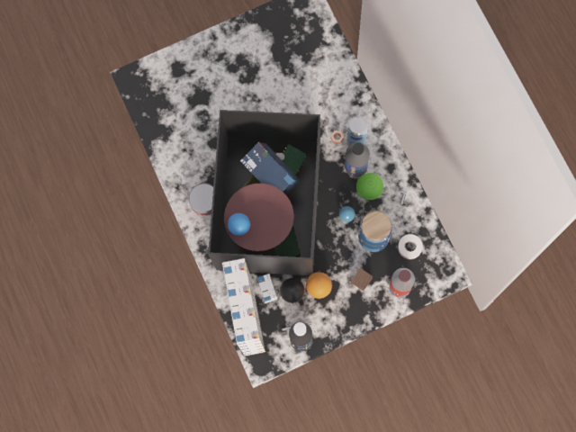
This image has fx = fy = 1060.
d(the jar at (x=374, y=231), the block at (x=361, y=279)) - 0.5 feet.
d(point (x=473, y=253), the bottle at (x=356, y=159)) - 2.7 feet.
point (x=300, y=147) / the can at (x=202, y=199) distance - 1.0 feet.
point (x=156, y=157) → point (x=274, y=270) length - 1.5 feet.
point (x=380, y=246) distance to camera - 9.2 feet.
spatial distance point (x=391, y=211) to point (x=95, y=98) - 5.0 feet.
nearer the camera, the can at (x=202, y=199) or point (x=95, y=98) - The can at (x=202, y=199).
camera range to the block at (x=361, y=279) - 9.2 feet.
